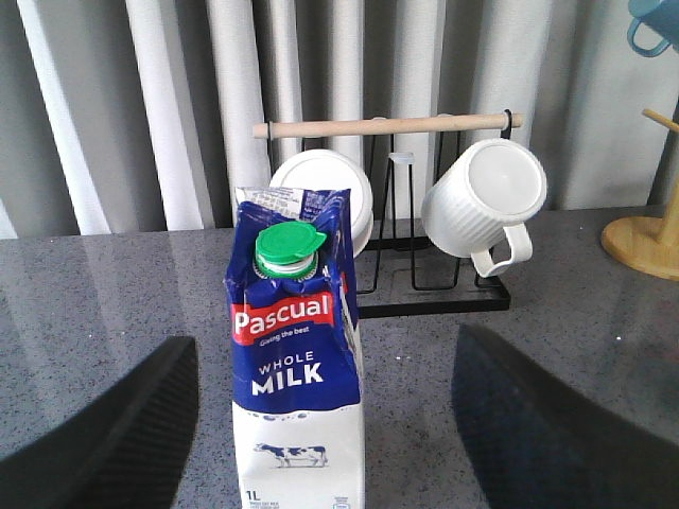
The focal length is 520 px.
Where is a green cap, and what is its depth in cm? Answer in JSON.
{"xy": [286, 243], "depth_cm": 24.4}
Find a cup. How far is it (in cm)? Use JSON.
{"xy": [493, 188], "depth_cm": 42.2}
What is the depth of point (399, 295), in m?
0.528
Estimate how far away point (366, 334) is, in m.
0.480
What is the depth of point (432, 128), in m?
0.474
